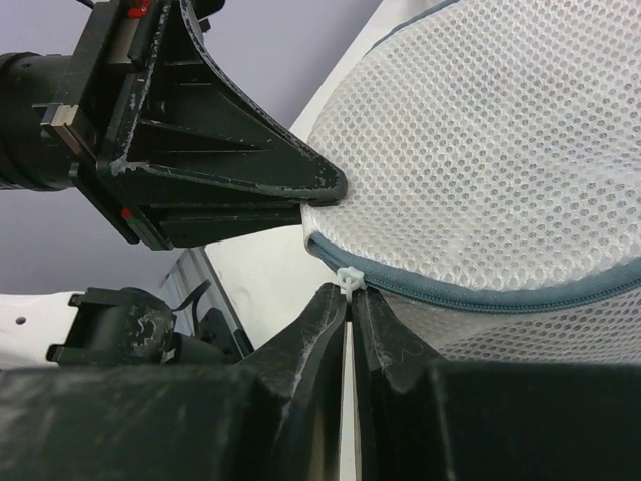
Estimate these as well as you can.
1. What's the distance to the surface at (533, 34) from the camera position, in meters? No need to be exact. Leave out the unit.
0.17
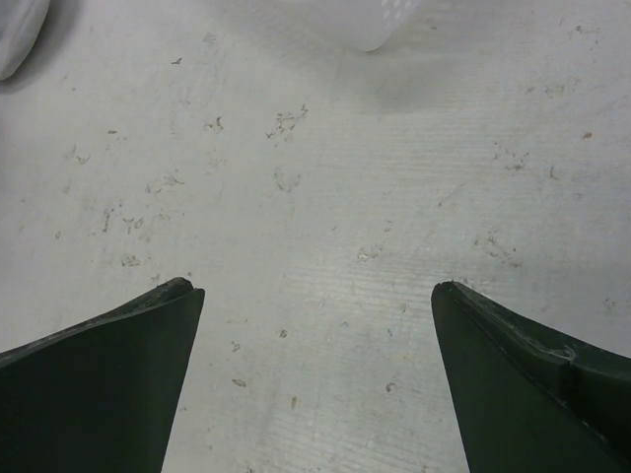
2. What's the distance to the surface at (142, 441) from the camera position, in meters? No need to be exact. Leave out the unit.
0.11
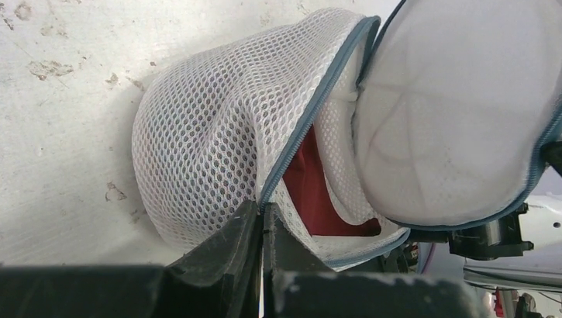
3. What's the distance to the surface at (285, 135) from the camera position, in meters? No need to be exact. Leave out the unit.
0.14
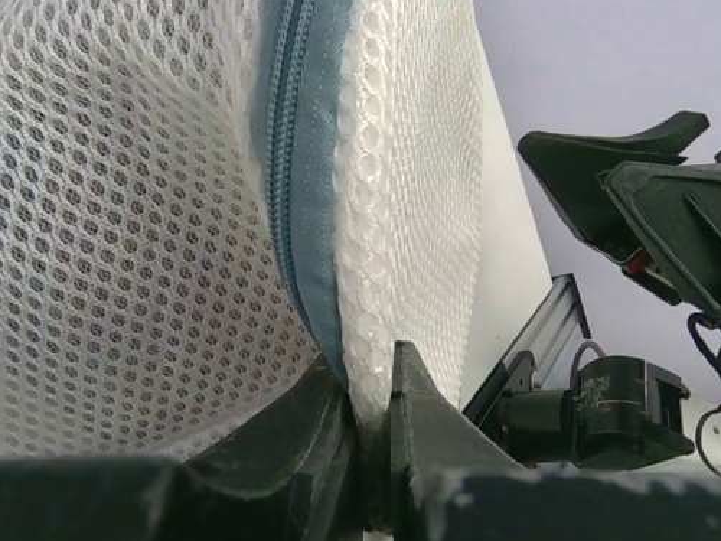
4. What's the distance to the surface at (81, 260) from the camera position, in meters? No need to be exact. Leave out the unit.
0.14
